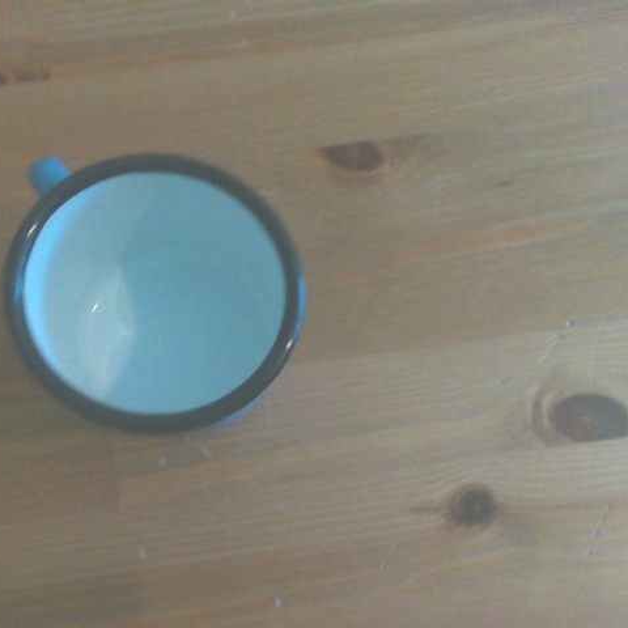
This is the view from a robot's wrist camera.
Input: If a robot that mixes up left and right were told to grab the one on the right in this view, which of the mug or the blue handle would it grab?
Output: The blue handle
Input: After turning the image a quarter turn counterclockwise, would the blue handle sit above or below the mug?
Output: Below
